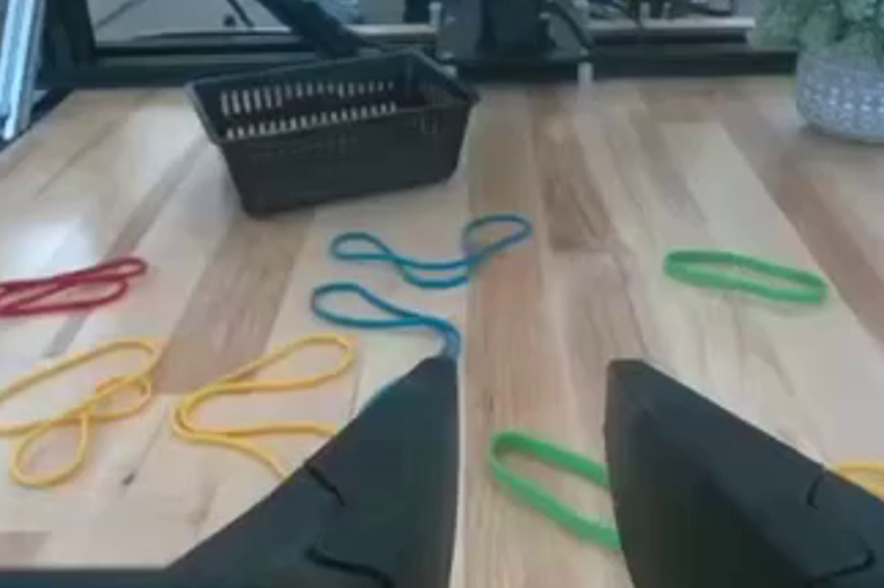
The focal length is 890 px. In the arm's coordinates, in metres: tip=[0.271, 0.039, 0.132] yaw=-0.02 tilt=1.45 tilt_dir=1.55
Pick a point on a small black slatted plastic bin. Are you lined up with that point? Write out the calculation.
Small black slatted plastic bin: at (332, 132)
Where the gripper would land if lowered straight down: below the picture
Offset right in the picture ≈ -0.075 m
Offset up in the picture ≈ 0.376 m
Picture right, in the arm's axes = (cos(yaw), sin(yaw)) = (cos(-0.02), sin(-0.02)) = (1.000, -0.020)
Picture up, in the arm's axes = (-sin(yaw), cos(yaw)) = (0.020, 1.000)
Move = offset right × picture right + offset up × picture up = -0.075 × (1.000, -0.020) + 0.376 × (0.020, 1.000) = (-0.067, 0.378) m
Target = tip + move = (0.271, 0.039) + (-0.067, 0.378) = (0.204, 0.417) m
Length of the move = √((-0.067)² + 0.378²) = 0.384 m
Lined up (within 0.02 m)? 0.384 ≥ 0.02, so no
